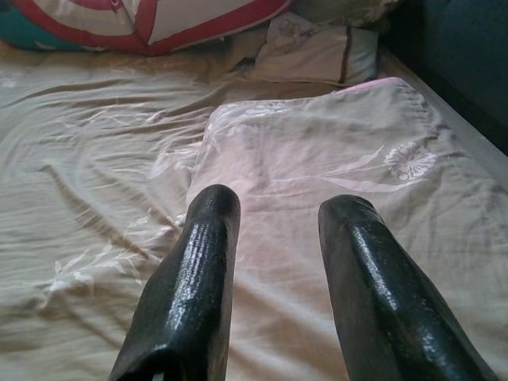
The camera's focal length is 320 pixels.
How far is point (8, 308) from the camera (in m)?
0.379
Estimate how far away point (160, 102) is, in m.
0.704
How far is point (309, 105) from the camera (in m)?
0.496
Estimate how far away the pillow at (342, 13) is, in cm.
79.1
